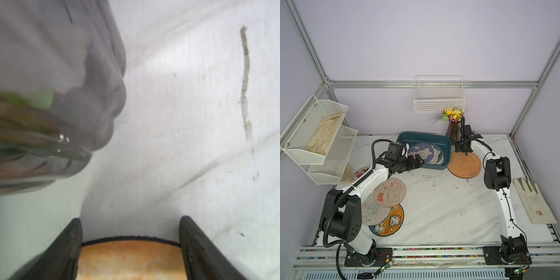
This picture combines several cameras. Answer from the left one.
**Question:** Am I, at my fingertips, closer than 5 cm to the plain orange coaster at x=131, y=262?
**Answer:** Yes.

